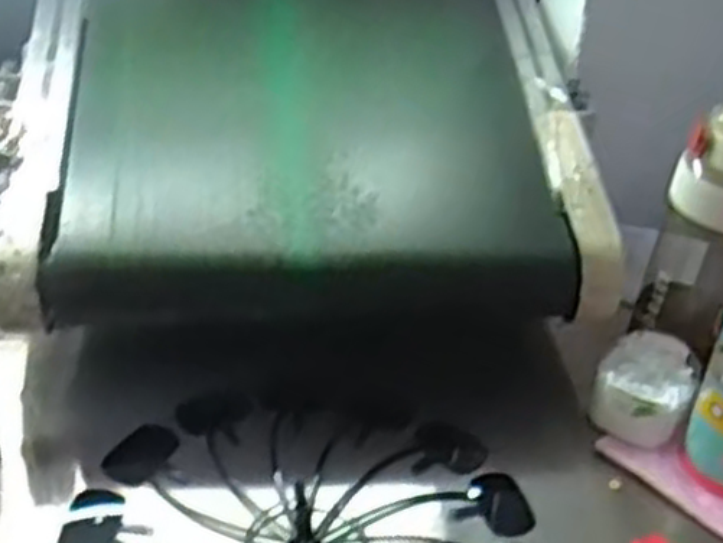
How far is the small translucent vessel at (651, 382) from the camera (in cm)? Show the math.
Opposite edges: (667, 333), (619, 440)
Physical size ≈ 9.6 cm
Apparent size = √((667 − 619)² + (440 − 333)²) = 117 px
Focal length ≈ 1010 px
Depth = focal length × physical size / apparent size = 1010 × 9.6 / 117 = 82.9 cm
